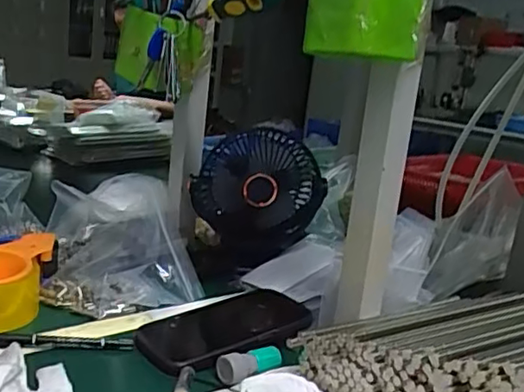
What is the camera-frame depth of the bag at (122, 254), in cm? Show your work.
Opposite edges: (41, 288), (203, 289)
Real size across the view ≈ 19.3 cm
Apparent size = √((203 − 41)² + (289 − 288)²) = 162 px
Focal length ≈ 590 px
Depth = focal length × real size / apparent size = 590 × 19.3 / 162 = 70.3 cm
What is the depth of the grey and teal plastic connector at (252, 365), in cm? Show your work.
Opposite edges: (216, 373), (282, 357)
Real size across the view ≈ 6.0 cm
Apparent size = √((282 − 216)² + (373 − 357)²) = 68 px
Depth = focal length × real size / apparent size = 590 × 6.0 / 68 = 52.1 cm
